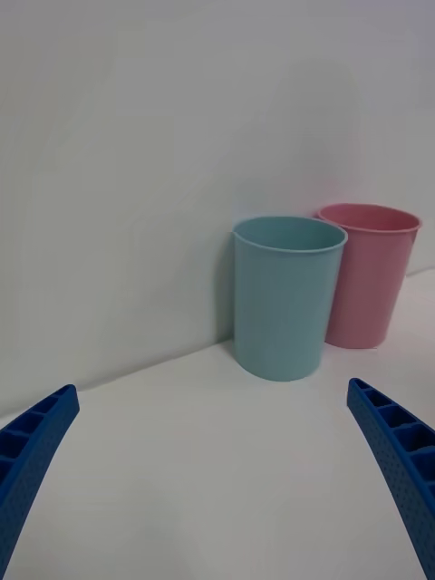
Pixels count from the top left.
> Which is nearer to us in this shot, the surface at (x=404, y=227) or the surface at (x=93, y=294)?
That's the surface at (x=93, y=294).
> Which would the camera see as farther away: the surface at (x=225, y=372) or the surface at (x=176, y=59)?
The surface at (x=225, y=372) is further away.
> Identify the one closer to the camera: the surface at (x=38, y=100) or the surface at (x=202, y=392).
The surface at (x=38, y=100) is closer.
> How far off is the surface at (x=134, y=274) from whoever took this picture? In mm, please. Roughly is fine.
Depth: 521 mm.
